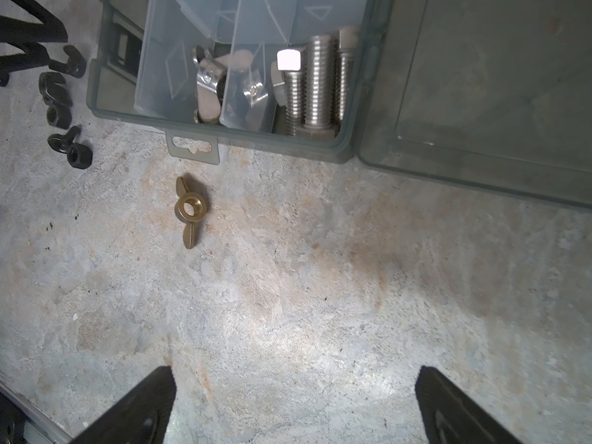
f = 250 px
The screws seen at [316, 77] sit 5 inches from the camera.
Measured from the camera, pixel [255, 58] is 6 inches away.
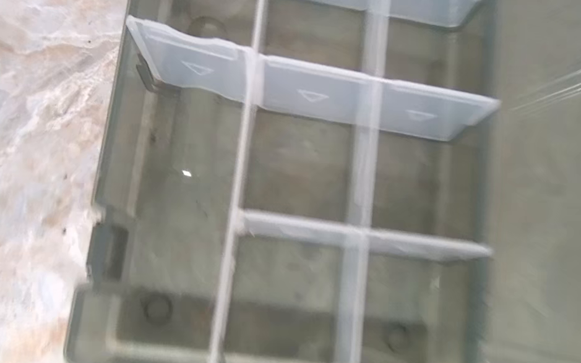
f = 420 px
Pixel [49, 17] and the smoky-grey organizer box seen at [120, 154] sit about 4 inches from each other.
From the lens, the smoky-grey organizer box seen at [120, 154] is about 9 inches away.
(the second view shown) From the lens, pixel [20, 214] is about 9 inches away.
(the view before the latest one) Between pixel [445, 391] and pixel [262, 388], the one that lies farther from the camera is pixel [262, 388].
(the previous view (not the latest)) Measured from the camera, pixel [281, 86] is 6 inches away.
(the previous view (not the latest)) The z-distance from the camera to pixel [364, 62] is 5 inches.
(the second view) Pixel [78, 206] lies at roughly 10 inches from the camera.
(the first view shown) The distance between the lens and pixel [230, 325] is 8 inches.
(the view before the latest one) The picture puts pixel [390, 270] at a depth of 6 inches.
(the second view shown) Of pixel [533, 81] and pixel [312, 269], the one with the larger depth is pixel [533, 81].
